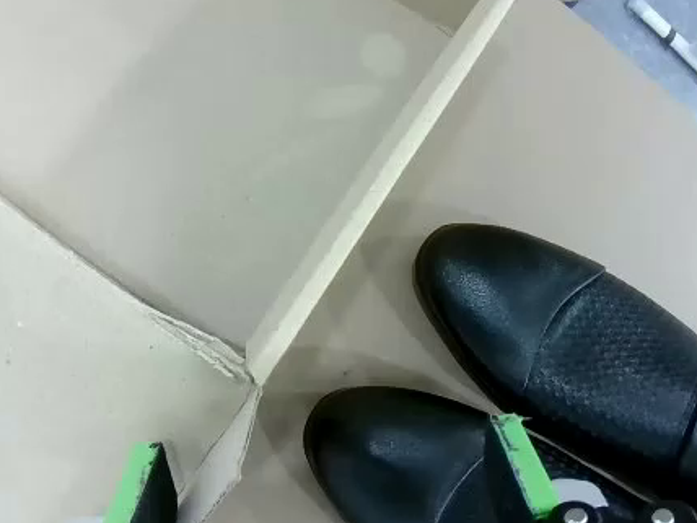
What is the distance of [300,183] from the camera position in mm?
241

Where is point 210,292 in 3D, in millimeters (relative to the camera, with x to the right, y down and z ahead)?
(-55, 12, 233)

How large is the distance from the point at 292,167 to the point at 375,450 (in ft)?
0.38

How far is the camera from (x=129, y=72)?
0.24 metres

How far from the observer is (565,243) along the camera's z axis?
256 mm

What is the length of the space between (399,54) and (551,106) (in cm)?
7.8

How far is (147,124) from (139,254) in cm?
5.6

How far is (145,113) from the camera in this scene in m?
0.24

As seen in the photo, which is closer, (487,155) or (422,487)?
(422,487)

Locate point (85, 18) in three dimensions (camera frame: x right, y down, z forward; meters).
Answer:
(-0.119, -0.111, 0.238)

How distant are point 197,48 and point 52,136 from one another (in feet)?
0.24

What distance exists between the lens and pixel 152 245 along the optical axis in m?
0.23

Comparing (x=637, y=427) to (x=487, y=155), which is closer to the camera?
(x=637, y=427)

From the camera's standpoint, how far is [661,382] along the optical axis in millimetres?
196

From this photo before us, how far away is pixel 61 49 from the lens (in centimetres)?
23.5

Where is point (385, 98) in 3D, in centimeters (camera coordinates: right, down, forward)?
(1.6, -7.0, 24.8)

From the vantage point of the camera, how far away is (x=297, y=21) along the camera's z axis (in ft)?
0.82

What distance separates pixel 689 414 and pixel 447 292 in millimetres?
105

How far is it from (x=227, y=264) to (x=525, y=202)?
133mm

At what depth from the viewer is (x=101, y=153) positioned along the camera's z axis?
0.764 ft
